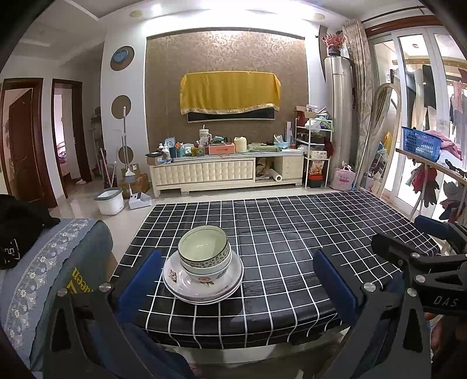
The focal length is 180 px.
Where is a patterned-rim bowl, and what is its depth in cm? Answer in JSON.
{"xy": [222, 253], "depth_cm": 31.9}
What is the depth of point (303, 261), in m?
0.435
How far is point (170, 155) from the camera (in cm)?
176.5
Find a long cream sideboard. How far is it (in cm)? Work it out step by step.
Location: (205, 173)
Endpoints: (226, 154), (228, 188)
Size in pixels = sqrt((228 - 226)^2 + (188 - 154)^2) = 34 px
True size ≈ 37.0 cm
Depth = focal length * true size / size in pixels = 180 * 37.0 / 34 = 195.9 cm
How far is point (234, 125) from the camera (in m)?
2.025
